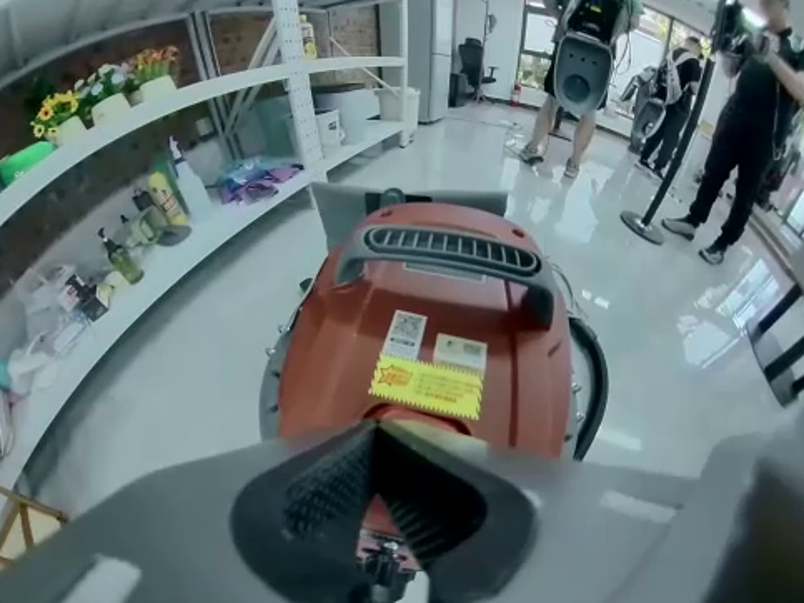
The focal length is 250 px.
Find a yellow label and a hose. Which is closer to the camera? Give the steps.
Yellow label: at (433, 387), depth ~ 13.4 cm
Hose: at (585, 337), depth ~ 58.5 cm
Comparison: 13.4 < 58.5
Answer: yellow label
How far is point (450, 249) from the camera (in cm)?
13.7
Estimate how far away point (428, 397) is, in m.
0.132
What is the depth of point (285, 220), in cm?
103.5
